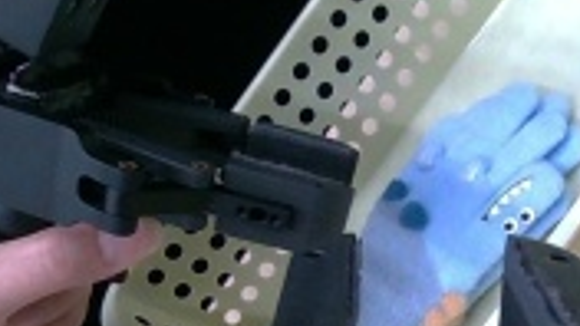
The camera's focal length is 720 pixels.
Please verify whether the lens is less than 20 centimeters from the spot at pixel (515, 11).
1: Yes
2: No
2
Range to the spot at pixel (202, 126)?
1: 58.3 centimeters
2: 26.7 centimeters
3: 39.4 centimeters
2
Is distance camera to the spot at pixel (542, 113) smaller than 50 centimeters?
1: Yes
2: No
1
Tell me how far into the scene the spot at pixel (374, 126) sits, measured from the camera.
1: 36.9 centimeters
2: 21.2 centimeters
1
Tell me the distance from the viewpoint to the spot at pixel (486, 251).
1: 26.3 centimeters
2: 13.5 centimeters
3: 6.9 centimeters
1
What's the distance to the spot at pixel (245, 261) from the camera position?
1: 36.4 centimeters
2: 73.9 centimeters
1
